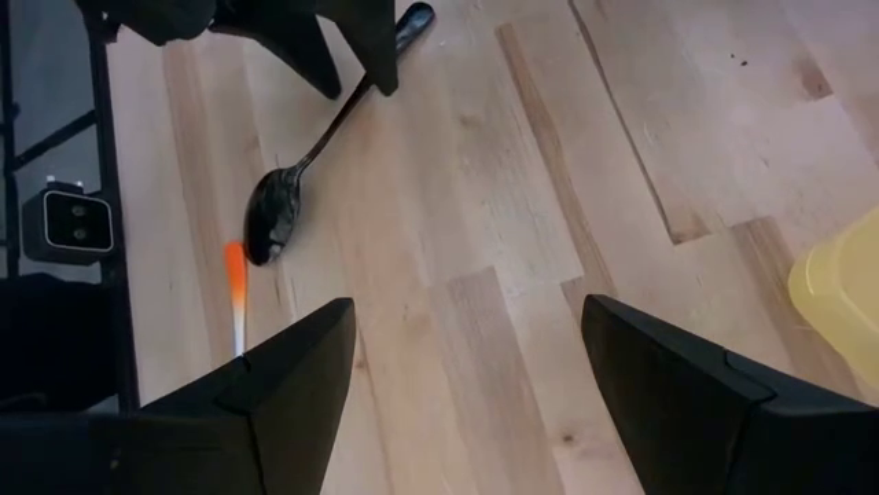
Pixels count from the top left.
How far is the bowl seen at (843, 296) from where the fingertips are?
around 11.9 centimeters
